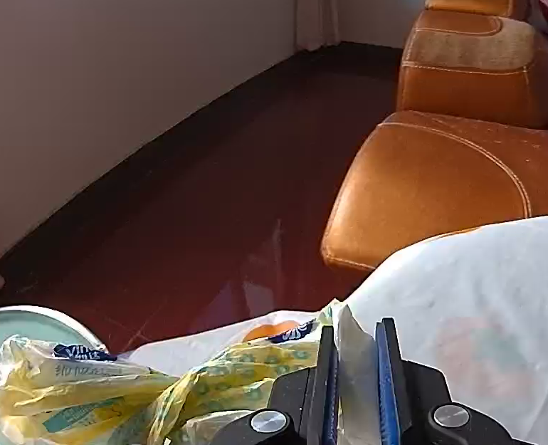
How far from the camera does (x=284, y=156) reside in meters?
1.732

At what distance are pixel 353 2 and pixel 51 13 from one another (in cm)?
185.2

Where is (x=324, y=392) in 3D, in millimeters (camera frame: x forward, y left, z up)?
(88, -10, -36)

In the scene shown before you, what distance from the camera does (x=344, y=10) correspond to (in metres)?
2.414

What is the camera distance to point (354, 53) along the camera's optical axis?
2487 millimetres

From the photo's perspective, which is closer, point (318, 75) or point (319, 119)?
point (319, 119)

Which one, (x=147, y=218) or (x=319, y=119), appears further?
(x=319, y=119)

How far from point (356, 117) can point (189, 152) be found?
77.4cm

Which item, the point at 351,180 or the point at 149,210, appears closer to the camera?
the point at 351,180

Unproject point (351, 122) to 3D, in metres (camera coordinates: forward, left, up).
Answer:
(1.932, -0.341, 0.452)

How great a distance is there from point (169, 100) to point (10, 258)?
0.859 metres

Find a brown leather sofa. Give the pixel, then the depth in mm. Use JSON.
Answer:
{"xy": [499, 156], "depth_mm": 817}

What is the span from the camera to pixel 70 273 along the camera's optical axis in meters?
1.243

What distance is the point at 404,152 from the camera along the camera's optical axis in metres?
0.853

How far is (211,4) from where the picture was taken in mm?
1686

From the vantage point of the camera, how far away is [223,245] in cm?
132.4

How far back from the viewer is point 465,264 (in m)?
0.277

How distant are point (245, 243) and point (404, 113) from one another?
1.992 feet
